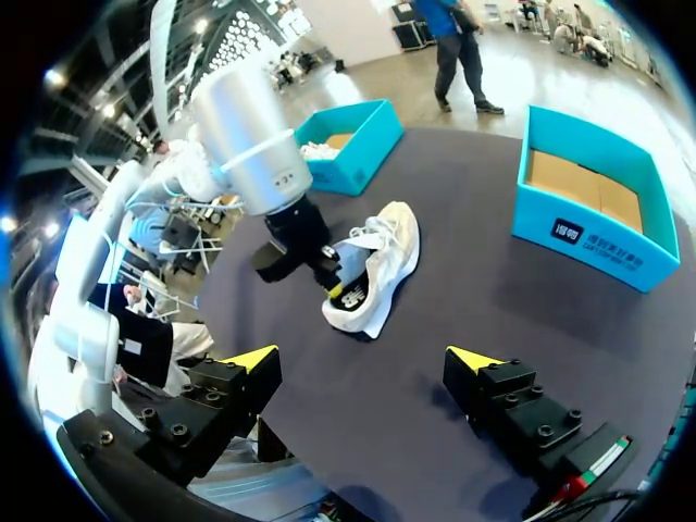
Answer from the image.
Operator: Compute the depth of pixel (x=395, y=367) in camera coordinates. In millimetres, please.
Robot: ~386 millimetres
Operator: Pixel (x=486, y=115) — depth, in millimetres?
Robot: ~1628 millimetres
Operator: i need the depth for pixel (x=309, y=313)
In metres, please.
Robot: ~0.523 metres
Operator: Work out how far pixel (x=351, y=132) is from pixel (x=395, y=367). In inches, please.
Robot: ~32.0 inches
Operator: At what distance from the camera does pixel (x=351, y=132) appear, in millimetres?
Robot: ~776 millimetres
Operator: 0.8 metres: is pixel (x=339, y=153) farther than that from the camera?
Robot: no
